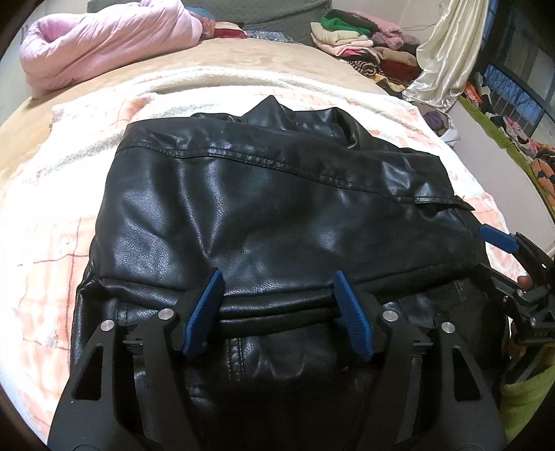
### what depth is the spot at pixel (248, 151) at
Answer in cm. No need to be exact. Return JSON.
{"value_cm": 17}

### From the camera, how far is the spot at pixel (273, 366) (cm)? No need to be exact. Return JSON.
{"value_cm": 11}

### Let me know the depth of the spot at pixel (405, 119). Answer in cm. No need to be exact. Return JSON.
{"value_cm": 49}

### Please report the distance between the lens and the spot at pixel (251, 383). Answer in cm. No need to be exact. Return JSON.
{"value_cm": 10}

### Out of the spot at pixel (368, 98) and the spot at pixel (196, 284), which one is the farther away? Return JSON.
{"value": "spot at pixel (368, 98)"}

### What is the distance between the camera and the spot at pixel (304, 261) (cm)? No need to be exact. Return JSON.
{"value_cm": 13}

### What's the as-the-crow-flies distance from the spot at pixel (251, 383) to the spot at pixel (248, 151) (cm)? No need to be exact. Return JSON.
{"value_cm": 17}

